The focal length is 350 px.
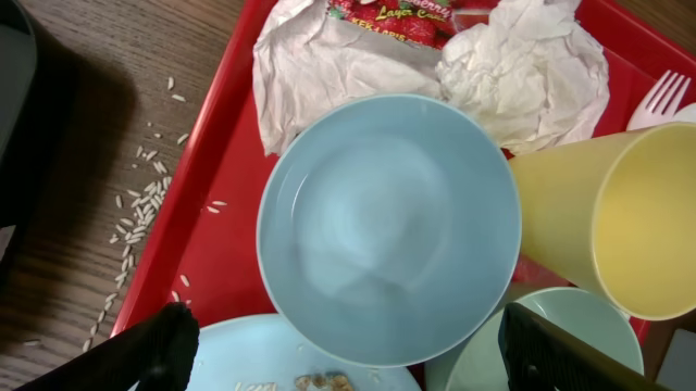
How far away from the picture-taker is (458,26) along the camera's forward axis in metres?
0.183

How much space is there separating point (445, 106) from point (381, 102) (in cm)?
2.7

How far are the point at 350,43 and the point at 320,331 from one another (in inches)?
5.52

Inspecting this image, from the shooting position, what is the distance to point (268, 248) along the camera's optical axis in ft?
0.488

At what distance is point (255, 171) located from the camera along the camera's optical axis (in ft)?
0.601

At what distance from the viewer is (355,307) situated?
0.189 m

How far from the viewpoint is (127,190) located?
0.174 meters

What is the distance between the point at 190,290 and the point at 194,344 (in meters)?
0.096

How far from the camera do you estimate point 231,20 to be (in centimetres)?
17.7

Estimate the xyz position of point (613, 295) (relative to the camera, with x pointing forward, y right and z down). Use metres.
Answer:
(0.144, 0.110, 0.041)

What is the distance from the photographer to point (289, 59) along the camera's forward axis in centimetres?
17.5

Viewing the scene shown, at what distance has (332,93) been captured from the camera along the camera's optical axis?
0.180 metres

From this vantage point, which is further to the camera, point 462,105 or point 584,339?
point 584,339

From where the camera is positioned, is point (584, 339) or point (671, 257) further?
point (584, 339)

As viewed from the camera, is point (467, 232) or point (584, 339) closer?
point (467, 232)

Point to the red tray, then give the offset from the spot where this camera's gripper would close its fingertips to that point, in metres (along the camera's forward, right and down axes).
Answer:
(222,163), offset (0.084, -0.063, -0.050)

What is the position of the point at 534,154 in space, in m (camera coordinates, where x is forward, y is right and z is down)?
(0.189, 0.100, -0.022)

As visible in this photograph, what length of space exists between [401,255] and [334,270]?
1.54 inches

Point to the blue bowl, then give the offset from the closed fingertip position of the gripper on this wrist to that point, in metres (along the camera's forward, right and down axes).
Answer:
(387, 227), offset (0.102, 0.023, -0.016)
